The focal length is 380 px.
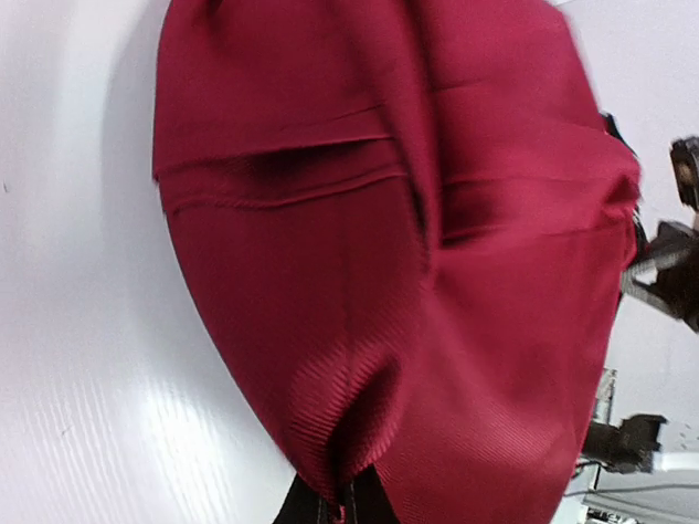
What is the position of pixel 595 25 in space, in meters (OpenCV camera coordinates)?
(0.484, -0.455, 0.523)

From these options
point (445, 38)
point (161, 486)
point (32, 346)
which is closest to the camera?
point (32, 346)

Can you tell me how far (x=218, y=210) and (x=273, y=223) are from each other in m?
0.03

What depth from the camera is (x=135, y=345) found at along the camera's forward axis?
158 millimetres

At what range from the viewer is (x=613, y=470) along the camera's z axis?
0.41 meters

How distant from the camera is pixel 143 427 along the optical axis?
157 millimetres

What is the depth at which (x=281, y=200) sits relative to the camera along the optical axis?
0.513 feet

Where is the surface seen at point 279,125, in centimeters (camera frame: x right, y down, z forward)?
(-3.3, -6.4, 16.8)

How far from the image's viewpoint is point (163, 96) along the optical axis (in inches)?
6.22

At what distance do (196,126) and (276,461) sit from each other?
0.627 feet

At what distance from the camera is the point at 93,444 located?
140mm

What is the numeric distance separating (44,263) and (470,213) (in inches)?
8.72

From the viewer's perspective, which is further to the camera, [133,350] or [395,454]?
[133,350]

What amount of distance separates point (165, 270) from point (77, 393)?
76mm

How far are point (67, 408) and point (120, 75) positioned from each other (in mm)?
166

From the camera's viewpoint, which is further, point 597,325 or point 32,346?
point 597,325

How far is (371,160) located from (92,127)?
0.449ft

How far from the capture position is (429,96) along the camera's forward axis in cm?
20.6

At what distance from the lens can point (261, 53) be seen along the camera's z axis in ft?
0.56

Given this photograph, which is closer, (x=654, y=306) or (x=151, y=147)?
(x=151, y=147)

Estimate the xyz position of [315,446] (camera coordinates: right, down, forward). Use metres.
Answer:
(-0.008, 0.044, 0.082)

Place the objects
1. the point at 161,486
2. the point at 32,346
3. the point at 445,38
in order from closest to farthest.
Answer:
1. the point at 32,346
2. the point at 161,486
3. the point at 445,38

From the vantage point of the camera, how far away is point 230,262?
0.465ft
